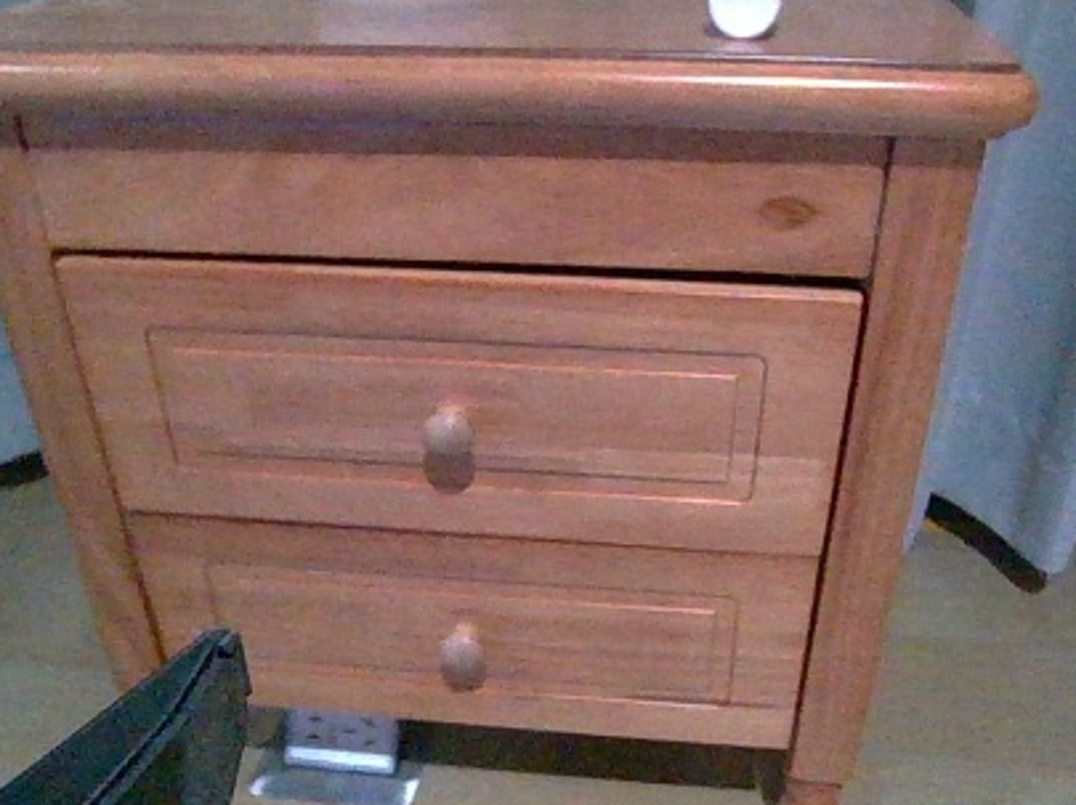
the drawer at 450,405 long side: 370mm
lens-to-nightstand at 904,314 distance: 467mm
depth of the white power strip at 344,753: 721mm
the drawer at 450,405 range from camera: 509mm
